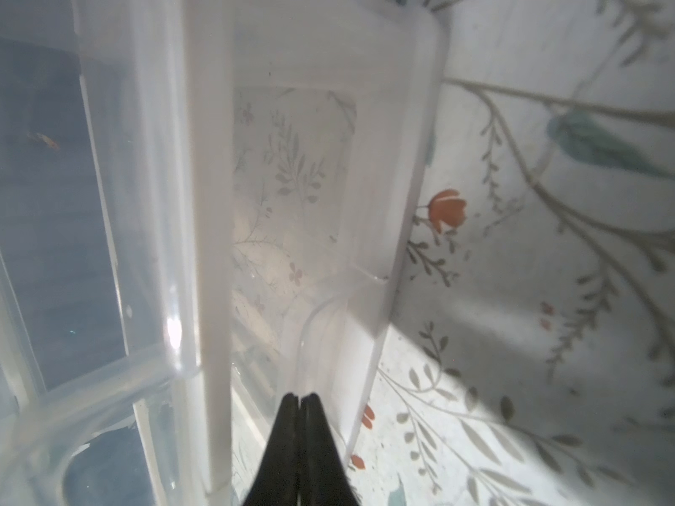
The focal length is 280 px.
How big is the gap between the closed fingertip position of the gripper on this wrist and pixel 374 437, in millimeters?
49

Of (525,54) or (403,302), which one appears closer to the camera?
(525,54)

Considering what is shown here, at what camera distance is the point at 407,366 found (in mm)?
109

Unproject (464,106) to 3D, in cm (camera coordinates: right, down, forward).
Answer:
(3.3, -3.6, 8.0)

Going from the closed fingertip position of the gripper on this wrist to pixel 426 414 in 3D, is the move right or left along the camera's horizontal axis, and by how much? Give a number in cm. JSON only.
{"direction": "right", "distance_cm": 4.2}

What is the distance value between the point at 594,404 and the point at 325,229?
9.4 cm

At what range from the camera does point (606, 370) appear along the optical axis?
70 millimetres

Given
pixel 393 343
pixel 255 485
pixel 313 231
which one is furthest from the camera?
pixel 313 231

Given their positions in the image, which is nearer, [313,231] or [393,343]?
[393,343]

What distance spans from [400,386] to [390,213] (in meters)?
0.062

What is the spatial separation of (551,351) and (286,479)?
0.227 ft

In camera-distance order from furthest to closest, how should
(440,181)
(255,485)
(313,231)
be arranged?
(313,231), (440,181), (255,485)

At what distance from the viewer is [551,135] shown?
0.069 metres

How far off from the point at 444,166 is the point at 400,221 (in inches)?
0.79

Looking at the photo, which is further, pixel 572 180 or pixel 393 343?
pixel 393 343

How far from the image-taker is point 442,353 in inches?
3.83

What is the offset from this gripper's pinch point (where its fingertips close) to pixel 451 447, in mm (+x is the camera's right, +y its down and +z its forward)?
(49, 12, 6)

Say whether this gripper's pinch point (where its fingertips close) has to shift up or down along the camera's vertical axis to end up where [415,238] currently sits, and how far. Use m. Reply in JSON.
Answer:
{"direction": "up", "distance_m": 0.054}

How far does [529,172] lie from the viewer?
0.073 meters

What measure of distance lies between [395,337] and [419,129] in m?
0.068

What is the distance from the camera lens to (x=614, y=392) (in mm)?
70

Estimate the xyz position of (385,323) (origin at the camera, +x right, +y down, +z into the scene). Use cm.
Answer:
(1.8, 2.5, 11.1)

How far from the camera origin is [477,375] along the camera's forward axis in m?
0.091

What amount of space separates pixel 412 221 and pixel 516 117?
3.7 centimetres

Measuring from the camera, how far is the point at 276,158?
146 millimetres

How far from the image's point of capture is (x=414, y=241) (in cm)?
9.7

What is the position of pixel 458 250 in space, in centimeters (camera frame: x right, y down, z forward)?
(3.5, -0.1, 8.8)
